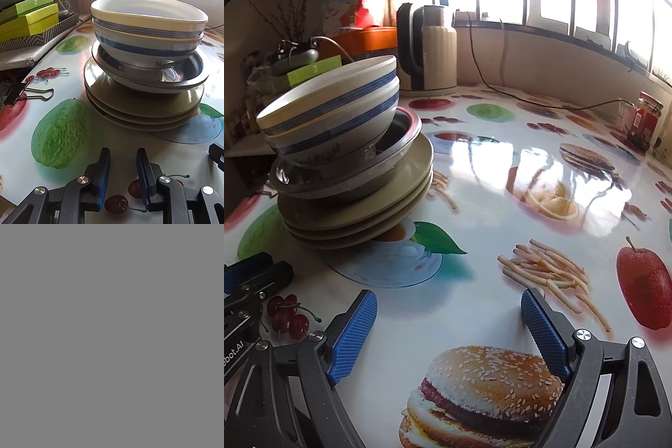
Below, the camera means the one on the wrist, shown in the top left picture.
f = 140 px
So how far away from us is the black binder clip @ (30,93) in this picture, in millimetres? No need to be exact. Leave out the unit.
197

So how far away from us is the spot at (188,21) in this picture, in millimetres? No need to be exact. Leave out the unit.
71

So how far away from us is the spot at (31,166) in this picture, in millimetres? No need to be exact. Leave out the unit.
123

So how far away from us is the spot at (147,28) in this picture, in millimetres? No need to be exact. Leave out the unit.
80

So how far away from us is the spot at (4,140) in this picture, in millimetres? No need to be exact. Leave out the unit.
143

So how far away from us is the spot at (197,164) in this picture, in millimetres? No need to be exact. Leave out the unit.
114

